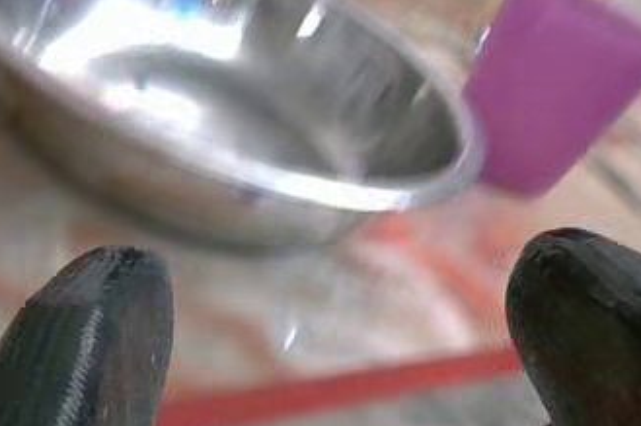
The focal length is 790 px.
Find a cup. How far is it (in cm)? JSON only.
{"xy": [558, 78], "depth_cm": 30.1}
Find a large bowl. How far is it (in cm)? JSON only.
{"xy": [207, 69], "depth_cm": 28.1}
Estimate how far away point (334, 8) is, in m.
0.29
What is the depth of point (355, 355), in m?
0.20
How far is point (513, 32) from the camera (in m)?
0.30
